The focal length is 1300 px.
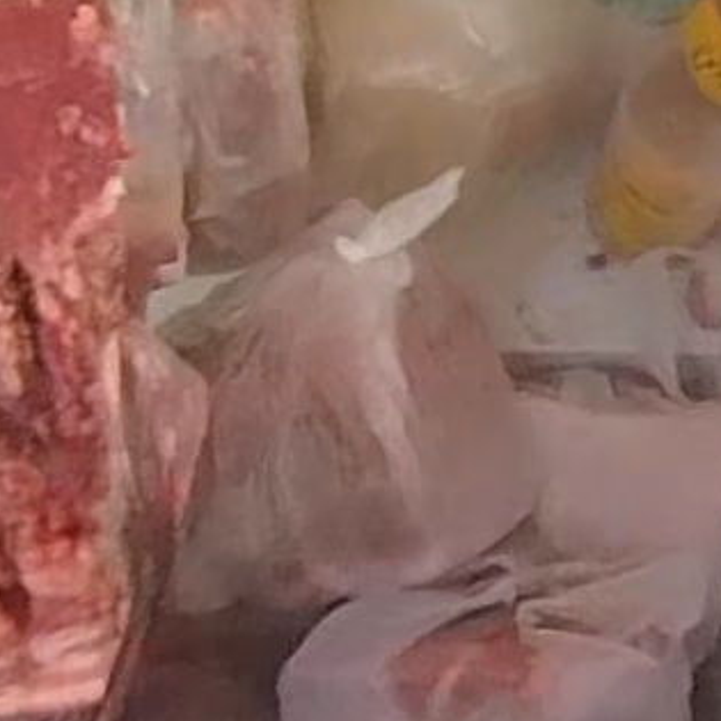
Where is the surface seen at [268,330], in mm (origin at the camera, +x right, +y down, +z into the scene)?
(-45, -15, 645)

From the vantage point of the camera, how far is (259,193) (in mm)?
706

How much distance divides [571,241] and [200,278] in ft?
0.772

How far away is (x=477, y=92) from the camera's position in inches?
26.31

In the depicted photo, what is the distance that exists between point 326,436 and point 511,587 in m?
0.132

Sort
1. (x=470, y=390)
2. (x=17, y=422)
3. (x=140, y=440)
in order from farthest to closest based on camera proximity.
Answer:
(x=470, y=390) → (x=140, y=440) → (x=17, y=422)

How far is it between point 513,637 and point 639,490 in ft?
0.425

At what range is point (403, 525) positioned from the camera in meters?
0.660

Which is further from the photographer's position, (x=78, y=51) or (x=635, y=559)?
(x=635, y=559)

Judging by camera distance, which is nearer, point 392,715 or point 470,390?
point 392,715

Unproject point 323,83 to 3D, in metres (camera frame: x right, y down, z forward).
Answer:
(-0.020, -0.150, 0.695)

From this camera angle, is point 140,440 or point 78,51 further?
point 140,440

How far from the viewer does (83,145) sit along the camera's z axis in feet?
1.478

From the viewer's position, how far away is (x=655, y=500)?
0.736 m

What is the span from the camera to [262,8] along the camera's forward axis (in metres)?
0.653

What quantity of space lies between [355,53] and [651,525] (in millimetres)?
308

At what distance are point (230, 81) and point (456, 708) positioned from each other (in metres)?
0.317

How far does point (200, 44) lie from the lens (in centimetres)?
62.5

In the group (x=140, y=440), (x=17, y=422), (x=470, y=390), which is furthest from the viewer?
(x=470, y=390)

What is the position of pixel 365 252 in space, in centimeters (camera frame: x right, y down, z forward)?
(0.2, -5.3, 63.8)

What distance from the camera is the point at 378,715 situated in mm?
639

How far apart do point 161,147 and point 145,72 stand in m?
0.043

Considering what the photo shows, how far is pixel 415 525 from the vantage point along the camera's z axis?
0.661m
